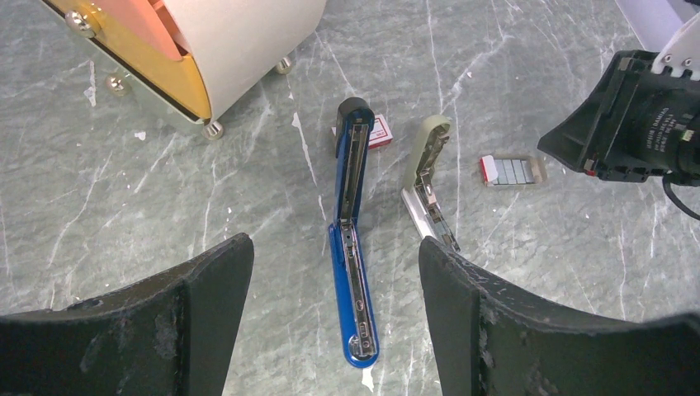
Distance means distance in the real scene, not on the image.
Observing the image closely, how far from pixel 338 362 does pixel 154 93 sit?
31.5 centimetres

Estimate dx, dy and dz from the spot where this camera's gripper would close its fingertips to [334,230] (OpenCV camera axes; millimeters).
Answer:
(-9, 15, 238)

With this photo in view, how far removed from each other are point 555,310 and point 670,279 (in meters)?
0.545

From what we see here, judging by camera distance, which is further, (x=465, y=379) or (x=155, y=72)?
(x=155, y=72)

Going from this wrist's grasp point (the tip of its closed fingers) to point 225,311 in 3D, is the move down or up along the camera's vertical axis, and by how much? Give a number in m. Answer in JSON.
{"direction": "down", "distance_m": 0.019}

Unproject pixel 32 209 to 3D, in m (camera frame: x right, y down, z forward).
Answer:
(-0.324, 0.010, 0.361)

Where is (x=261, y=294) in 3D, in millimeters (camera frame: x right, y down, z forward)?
(-92, 99, 372)

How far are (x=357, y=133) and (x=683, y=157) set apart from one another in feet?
0.760

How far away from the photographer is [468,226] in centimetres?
43.6

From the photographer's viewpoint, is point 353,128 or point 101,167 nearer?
point 353,128

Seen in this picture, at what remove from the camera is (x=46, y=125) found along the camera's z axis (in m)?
0.390

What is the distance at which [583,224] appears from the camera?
464 mm

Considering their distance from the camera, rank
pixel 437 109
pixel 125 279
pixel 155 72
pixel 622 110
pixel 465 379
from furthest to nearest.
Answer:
pixel 437 109 → pixel 125 279 → pixel 155 72 → pixel 622 110 → pixel 465 379

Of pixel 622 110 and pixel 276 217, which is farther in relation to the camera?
pixel 276 217

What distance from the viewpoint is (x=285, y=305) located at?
0.372 meters

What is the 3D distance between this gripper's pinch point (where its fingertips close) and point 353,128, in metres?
0.162

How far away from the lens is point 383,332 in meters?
0.380

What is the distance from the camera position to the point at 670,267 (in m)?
0.465

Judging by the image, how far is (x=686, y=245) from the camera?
1.577ft

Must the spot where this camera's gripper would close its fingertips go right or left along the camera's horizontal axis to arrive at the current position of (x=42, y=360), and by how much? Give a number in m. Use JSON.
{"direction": "left", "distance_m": 0.038}

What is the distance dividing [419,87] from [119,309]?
0.478 metres

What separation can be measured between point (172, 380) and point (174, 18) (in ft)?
0.735

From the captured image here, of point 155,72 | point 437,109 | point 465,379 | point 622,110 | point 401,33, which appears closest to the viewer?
point 465,379

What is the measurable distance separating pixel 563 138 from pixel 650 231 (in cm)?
26.2

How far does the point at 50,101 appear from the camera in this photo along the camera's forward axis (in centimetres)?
39.9

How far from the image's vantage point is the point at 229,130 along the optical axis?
0.424 meters

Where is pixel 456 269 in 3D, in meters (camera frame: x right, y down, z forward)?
(0.031, 0.020, 0.104)
